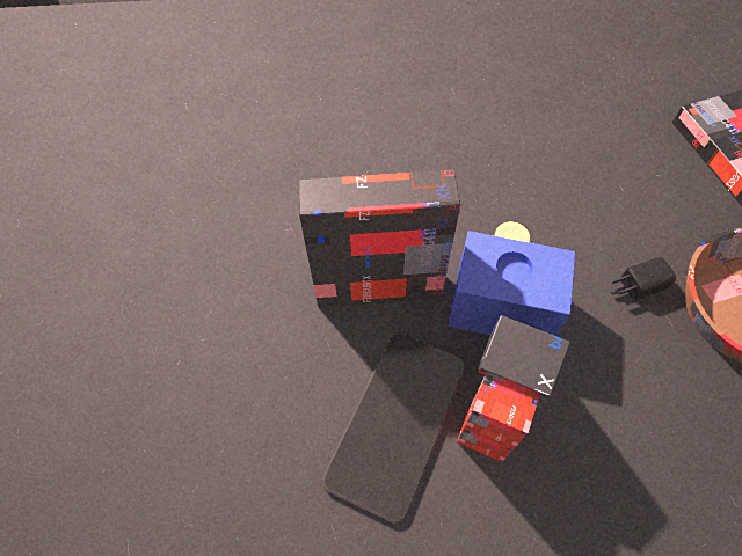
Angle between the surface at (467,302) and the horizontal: 90 degrees
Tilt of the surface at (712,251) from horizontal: 69 degrees
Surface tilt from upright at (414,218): 0 degrees
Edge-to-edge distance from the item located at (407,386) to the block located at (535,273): 0.028 m
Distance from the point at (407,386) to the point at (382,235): 0.147 m
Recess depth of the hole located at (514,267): 0.008 m
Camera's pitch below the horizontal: 60 degrees
